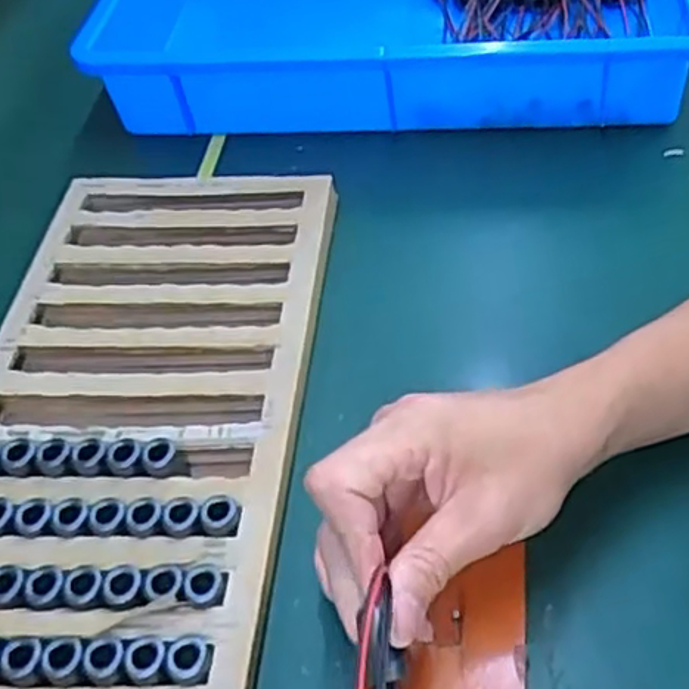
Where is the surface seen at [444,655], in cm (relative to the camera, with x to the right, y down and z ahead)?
(4.4, 13.2, 39.2)

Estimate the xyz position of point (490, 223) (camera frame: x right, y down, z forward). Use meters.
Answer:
(0.098, -0.081, 0.575)

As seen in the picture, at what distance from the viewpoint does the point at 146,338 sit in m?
0.505

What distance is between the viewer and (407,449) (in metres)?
0.346

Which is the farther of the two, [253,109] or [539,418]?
[253,109]

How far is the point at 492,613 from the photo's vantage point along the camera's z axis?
0.400 meters

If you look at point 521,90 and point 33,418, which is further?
point 521,90

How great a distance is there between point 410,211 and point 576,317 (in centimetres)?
13.7

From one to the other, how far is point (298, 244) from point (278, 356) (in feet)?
0.277

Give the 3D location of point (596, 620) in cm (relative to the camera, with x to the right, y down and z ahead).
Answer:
(11.4, 12.3, 40.0)

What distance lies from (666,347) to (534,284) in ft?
0.626

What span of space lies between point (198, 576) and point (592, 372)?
0.642ft

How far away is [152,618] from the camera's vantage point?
401mm

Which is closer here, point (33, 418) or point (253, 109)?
point (33, 418)

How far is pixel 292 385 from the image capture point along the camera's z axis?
47.1 centimetres

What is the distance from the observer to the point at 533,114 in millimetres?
592

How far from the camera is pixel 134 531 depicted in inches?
16.85

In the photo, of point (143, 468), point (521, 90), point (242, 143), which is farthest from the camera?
point (242, 143)

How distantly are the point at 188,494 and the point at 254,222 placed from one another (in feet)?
0.624

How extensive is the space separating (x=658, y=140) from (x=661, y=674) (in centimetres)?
35.1

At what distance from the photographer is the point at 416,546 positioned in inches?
13.82

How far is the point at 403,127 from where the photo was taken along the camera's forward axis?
2.008ft

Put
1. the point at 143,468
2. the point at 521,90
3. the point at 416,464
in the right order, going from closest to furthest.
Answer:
the point at 416,464, the point at 143,468, the point at 521,90
